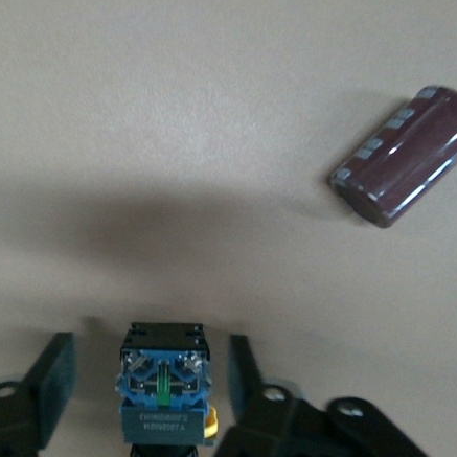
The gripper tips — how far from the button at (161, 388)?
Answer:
1.4 centimetres
